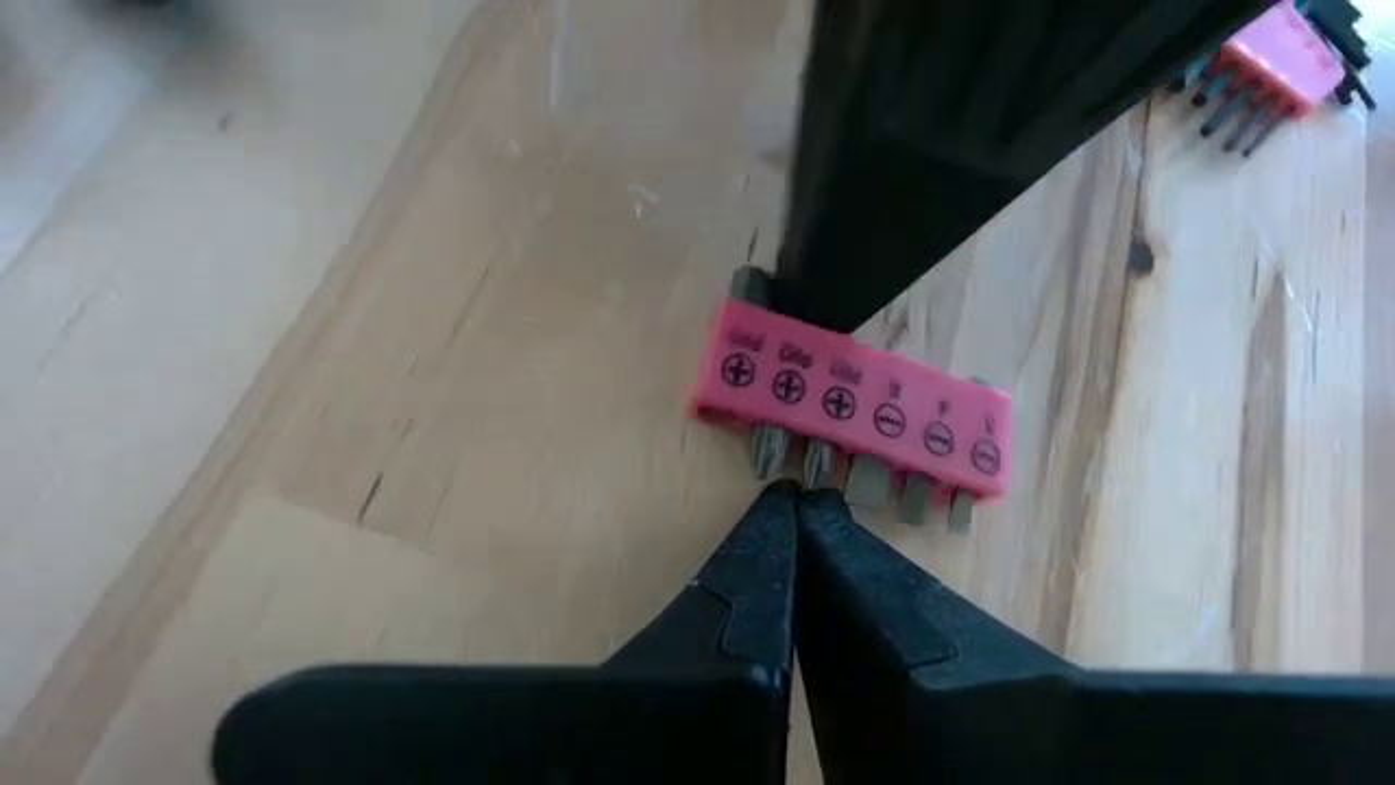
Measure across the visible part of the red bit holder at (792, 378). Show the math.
Real span ≈ 4.6 cm
Opposite edges: (706, 354), (1009, 450)
Span in pixels = √((1009 - 706)² + (450 - 354)²) = 318 px
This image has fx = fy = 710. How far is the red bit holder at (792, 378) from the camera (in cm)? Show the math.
Distance = focal length × real span / span in pixels = 710 × 4.6 / 318 = 10.3 cm
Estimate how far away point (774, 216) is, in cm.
11.2
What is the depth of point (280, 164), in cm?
9.8
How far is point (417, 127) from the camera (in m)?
0.102
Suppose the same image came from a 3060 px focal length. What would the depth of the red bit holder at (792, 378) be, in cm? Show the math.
Distance = focal length × real span / span in pixels = 3060 × 4.6 / 318 = 44.3 cm
